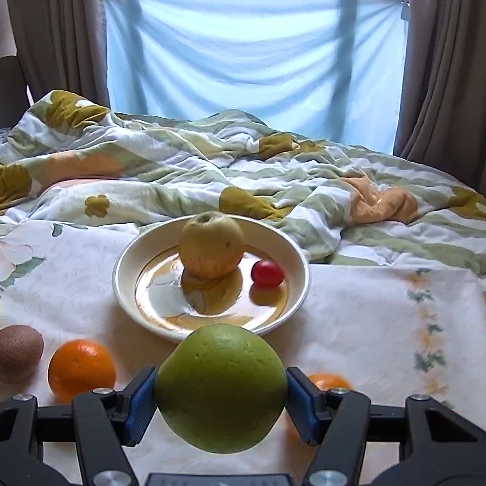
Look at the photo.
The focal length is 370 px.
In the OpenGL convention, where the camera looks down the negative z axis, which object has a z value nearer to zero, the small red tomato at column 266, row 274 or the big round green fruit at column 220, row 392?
the big round green fruit

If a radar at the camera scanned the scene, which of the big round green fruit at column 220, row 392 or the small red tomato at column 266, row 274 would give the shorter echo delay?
the big round green fruit

